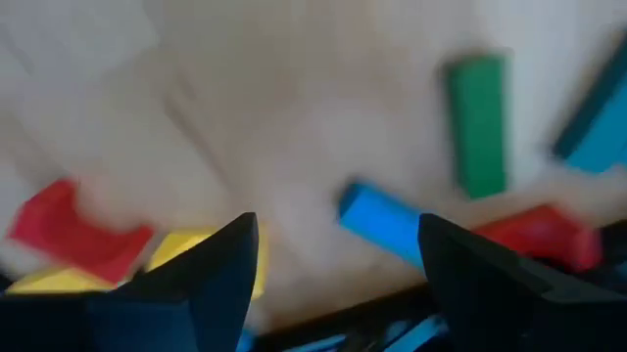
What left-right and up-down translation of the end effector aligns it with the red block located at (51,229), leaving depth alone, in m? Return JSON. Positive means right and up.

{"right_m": -0.152, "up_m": -0.032}

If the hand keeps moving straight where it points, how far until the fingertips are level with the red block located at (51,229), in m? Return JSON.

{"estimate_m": 0.053}

